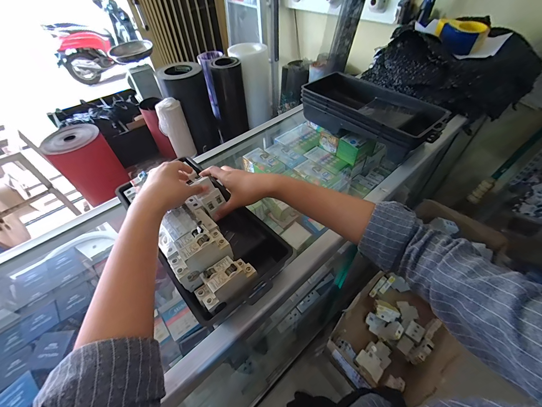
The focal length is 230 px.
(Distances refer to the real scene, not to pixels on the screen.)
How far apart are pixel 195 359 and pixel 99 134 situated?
123.8cm

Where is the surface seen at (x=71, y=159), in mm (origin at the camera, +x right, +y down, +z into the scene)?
(-933, -208, 1099)

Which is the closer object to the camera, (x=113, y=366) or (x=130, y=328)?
(x=113, y=366)

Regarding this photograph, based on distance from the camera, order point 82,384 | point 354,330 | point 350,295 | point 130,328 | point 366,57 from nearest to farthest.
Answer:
point 82,384
point 130,328
point 354,330
point 350,295
point 366,57

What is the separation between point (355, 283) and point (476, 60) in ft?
2.834

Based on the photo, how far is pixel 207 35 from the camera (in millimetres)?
2207

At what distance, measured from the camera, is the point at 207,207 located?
1.280ft

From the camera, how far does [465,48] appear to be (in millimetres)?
739

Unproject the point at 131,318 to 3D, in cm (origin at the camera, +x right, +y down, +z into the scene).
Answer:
(-12.9, 10.6, 21.7)

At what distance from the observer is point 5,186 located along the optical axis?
146.4 centimetres

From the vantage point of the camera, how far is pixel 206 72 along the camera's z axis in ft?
4.404

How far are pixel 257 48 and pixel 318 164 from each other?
117.0 centimetres

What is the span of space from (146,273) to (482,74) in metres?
0.971

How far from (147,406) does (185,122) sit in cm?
125.5

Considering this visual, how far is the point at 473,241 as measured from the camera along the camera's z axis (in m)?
0.929

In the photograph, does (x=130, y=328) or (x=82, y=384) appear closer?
(x=82, y=384)

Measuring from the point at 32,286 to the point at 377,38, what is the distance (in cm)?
172.7

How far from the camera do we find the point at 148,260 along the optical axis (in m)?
0.258

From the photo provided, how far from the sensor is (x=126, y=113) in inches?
58.00

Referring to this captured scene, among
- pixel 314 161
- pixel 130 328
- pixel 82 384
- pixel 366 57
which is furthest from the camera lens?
pixel 366 57

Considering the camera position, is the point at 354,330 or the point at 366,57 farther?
the point at 366,57

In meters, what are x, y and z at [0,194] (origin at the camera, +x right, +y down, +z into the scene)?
(-1.635, -0.057, 1.422)

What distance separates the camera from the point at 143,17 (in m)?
1.777
